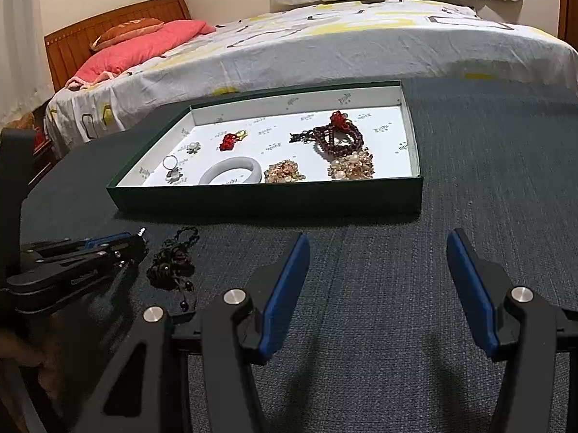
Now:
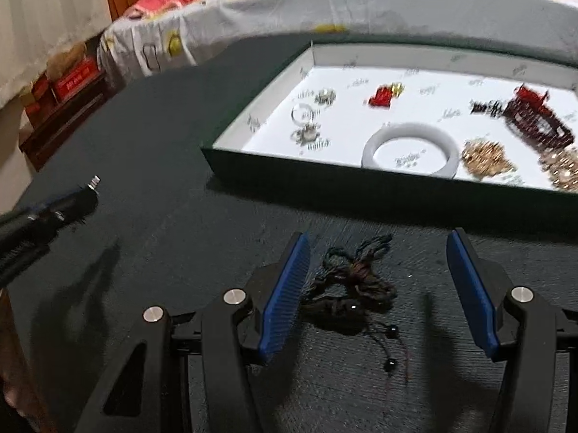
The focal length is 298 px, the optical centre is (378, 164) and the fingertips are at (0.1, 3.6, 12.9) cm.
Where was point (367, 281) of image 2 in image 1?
[177, 254]
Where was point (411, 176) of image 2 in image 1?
[211, 187]
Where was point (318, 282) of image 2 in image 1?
[155, 259]
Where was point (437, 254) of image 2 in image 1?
[228, 240]
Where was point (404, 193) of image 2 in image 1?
[213, 201]
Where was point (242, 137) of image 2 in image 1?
[136, 182]
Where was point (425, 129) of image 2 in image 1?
[245, 160]
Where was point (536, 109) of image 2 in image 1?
[340, 128]
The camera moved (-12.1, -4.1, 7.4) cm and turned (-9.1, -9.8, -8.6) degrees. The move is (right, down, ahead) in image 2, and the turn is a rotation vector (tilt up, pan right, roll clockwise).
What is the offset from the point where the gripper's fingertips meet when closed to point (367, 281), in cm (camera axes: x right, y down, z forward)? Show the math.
Match in image 1: (177, 254)
Lens distortion: too large to triangulate
Depth ≈ 13.9 cm
Right of the camera ≈ -0.5 cm
Down from the camera ≈ 5.8 cm
Offset = (right, down, depth) - fingertips = (-0.5, 5.8, 13.9) - (0.1, 3.6, 12.9) = (-0.6, 2.2, 1.0) cm
Would closing now pinch that exact spot? no
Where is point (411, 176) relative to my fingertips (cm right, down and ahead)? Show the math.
Match in image 1: (211, 187)
Lens distortion: too large to triangulate
Depth ≈ 15.7 cm
Right of the camera = (x - centre x) × depth / focal length = (411 - 378) × 15.7 / 298 = 1.7 cm
Down from the camera = (y - centre y) × depth / focal length = (176 - 164) × 15.7 / 298 = 0.6 cm
Offset = (right, down, depth) - fingertips = (1.7, 0.6, 15.7) - (0.1, 3.6, 12.9) = (1.6, -3.0, 2.8) cm
Would closing now pinch that exact spot? no
